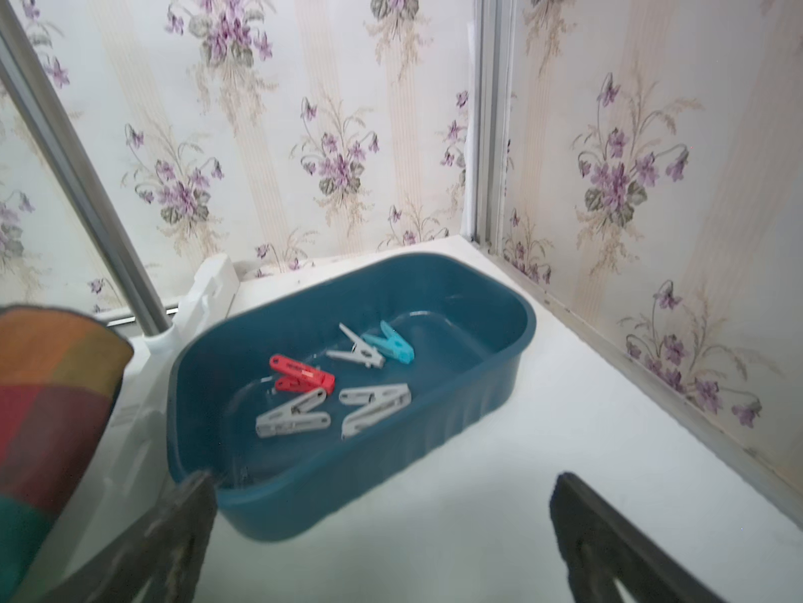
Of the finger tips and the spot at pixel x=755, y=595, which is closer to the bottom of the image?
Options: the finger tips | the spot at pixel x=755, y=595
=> the spot at pixel x=755, y=595
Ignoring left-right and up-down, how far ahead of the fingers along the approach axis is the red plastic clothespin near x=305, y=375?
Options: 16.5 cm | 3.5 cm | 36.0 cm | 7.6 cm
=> 16.5 cm
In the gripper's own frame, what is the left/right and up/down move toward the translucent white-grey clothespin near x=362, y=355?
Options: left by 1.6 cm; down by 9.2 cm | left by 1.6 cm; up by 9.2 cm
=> left by 1.6 cm; down by 9.2 cm
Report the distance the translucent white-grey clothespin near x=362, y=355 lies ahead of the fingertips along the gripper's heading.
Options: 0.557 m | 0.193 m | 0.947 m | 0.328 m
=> 0.193 m
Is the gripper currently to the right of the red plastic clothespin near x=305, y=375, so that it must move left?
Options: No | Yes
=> Yes
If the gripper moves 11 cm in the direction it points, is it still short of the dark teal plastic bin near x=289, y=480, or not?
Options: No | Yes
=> No
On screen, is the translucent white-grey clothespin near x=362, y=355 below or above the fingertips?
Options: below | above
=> above
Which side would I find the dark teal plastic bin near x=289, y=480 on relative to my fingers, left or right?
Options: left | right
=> left
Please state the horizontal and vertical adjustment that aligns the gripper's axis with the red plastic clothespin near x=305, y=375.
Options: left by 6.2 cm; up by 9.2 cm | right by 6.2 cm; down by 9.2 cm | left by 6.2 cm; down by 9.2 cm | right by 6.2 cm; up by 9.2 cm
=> left by 6.2 cm; down by 9.2 cm
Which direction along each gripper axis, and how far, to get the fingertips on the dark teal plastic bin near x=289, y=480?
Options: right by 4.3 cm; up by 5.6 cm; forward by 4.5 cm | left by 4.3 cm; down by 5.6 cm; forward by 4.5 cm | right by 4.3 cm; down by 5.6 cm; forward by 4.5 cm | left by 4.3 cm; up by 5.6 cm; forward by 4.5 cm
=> left by 4.3 cm; down by 5.6 cm; forward by 4.5 cm
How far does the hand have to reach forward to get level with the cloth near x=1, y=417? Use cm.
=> 2.6 cm
